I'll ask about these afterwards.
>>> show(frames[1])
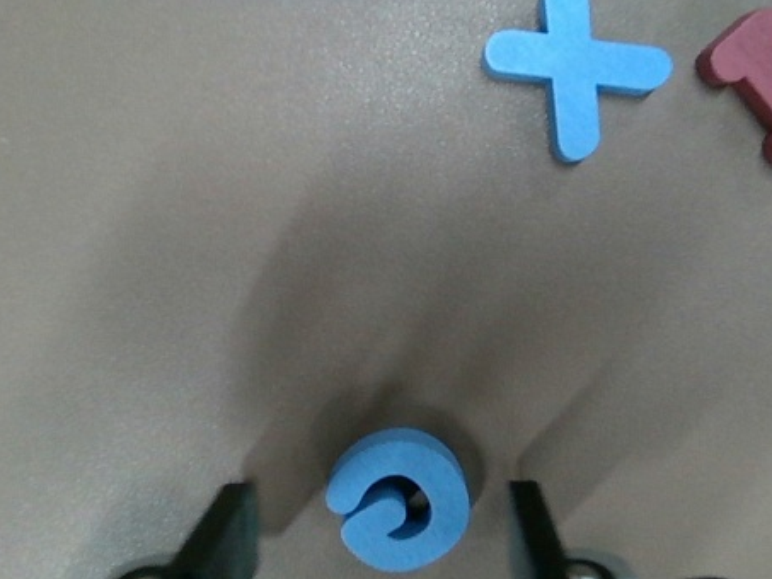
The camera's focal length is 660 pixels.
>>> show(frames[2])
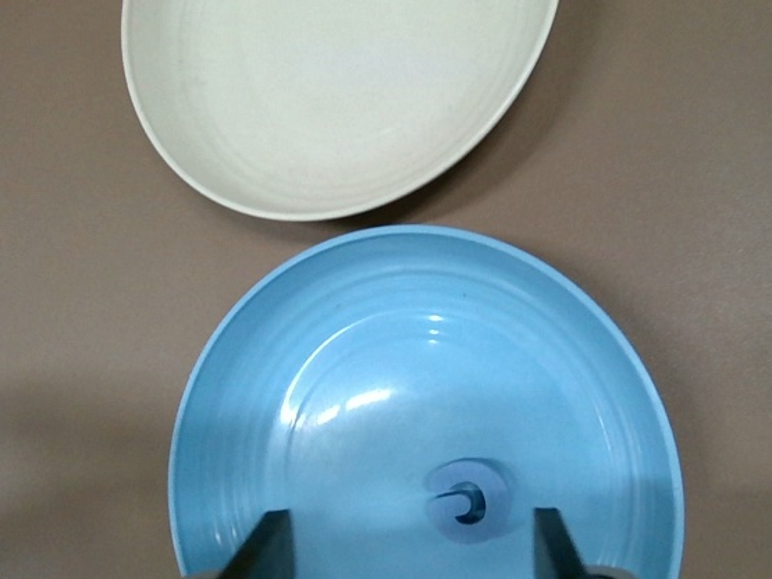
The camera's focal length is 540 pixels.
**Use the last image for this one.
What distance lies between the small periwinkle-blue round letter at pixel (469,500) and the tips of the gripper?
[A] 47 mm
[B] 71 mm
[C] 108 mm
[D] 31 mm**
A

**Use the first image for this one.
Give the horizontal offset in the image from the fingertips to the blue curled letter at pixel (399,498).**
Right by 5 mm

